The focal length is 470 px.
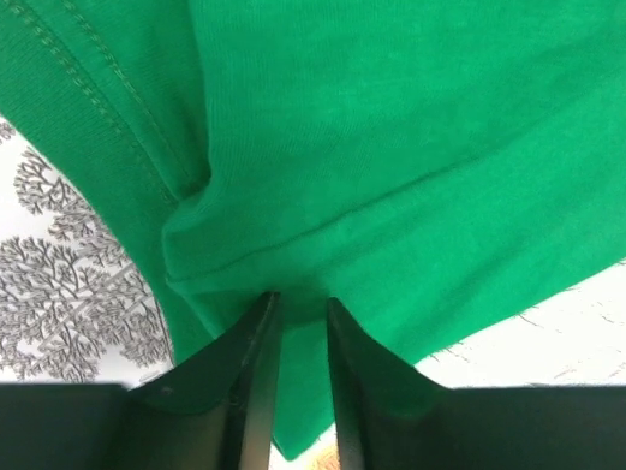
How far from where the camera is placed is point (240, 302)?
14.0 cm

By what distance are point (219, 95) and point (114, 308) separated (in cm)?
7.4

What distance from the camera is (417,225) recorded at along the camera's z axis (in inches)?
5.65

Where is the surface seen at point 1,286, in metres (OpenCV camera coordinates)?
(-0.087, 0.014, 0.128)

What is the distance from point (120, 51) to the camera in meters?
0.102

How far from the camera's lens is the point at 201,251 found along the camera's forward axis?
13.0 cm

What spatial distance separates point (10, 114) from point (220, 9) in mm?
52

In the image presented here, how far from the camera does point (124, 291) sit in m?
0.138

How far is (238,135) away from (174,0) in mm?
32

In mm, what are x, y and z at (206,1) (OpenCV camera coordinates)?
(-22, -49, 99)

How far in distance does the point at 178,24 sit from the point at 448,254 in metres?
0.103

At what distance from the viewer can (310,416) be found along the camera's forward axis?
0.169 meters

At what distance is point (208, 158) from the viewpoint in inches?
4.73

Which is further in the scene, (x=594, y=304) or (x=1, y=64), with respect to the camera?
(x=594, y=304)

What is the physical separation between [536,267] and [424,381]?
0.108 meters

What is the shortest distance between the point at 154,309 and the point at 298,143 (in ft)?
0.229

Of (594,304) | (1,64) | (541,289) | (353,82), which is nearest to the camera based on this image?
(1,64)

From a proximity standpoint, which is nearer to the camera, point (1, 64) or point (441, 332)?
point (1, 64)

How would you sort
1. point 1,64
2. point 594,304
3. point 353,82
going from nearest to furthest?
point 1,64 < point 353,82 < point 594,304

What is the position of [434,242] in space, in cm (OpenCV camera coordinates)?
(3.8, 0.2, 14.9)

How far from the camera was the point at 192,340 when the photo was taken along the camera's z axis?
148 millimetres

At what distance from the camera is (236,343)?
9.9 centimetres
